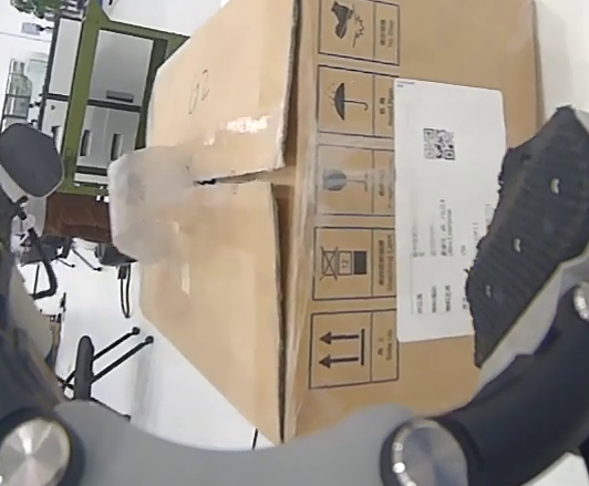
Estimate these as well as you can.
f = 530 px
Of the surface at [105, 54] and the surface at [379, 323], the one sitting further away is the surface at [105, 54].
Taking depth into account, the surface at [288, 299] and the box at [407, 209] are 7.5cm apart.
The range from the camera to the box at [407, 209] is 27.3cm.
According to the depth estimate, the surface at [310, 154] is 24.5cm from the camera.
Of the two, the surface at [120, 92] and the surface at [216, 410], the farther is the surface at [216, 410].
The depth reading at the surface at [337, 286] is 26.3cm.
